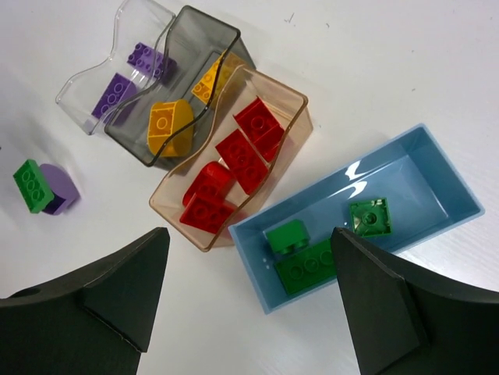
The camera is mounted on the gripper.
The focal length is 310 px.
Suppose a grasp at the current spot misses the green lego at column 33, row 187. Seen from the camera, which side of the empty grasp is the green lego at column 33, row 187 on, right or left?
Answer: Left.
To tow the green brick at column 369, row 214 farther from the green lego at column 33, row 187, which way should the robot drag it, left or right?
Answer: Right.
